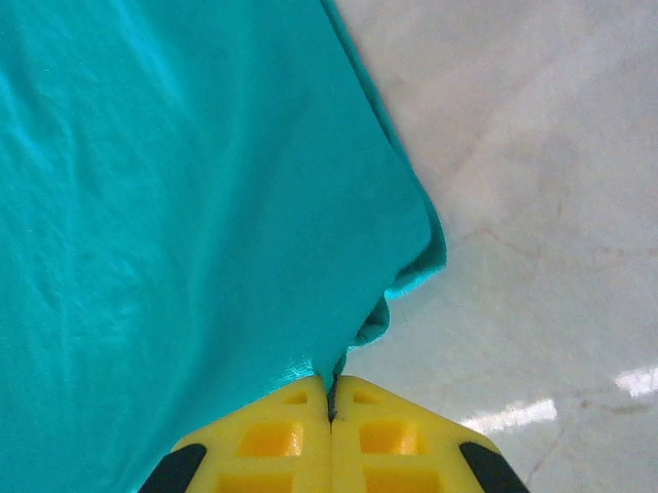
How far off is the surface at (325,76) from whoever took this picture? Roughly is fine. about 161 millimetres
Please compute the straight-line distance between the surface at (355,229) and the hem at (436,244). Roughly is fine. about 33 millimetres
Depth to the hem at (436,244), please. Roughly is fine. about 155 millimetres
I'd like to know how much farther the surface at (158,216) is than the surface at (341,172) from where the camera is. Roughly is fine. about 46 millimetres
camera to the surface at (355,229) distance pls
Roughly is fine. about 167 millimetres
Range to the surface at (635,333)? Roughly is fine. about 132 millimetres
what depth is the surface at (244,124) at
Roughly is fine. about 178 millimetres
